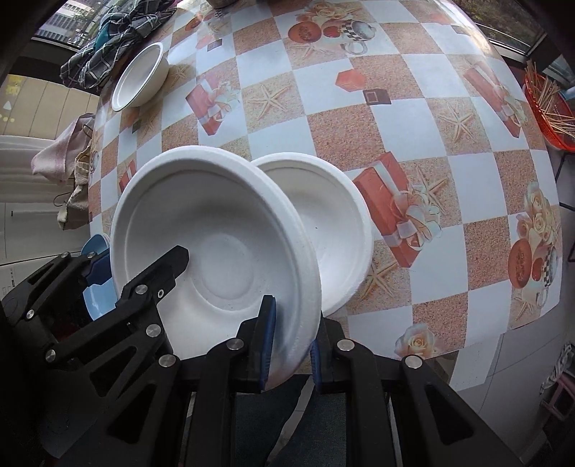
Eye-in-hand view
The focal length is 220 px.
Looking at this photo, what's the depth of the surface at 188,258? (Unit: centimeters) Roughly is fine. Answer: 14 cm
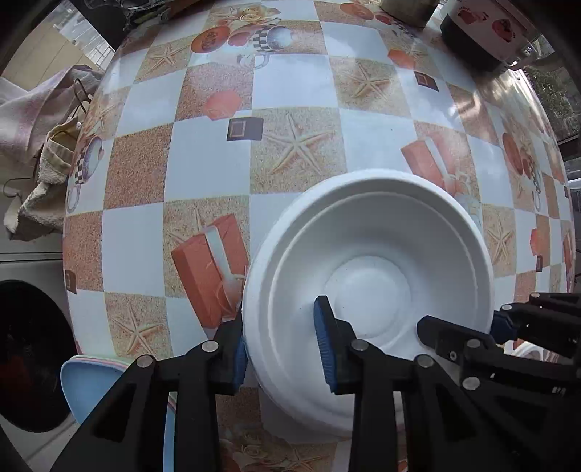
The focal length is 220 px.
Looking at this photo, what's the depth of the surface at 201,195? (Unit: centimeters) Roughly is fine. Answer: 14 cm
